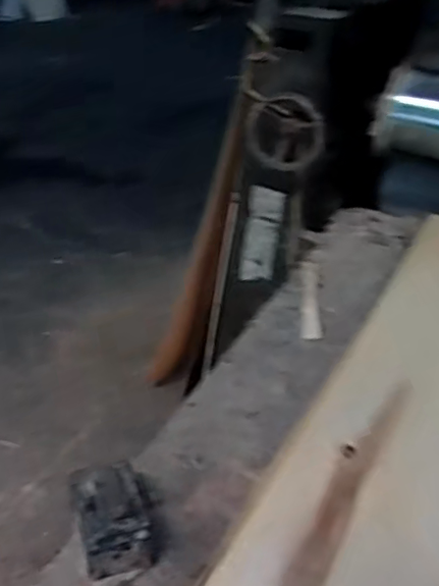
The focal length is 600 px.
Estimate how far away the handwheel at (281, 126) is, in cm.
124.6
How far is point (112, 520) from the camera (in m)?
0.65
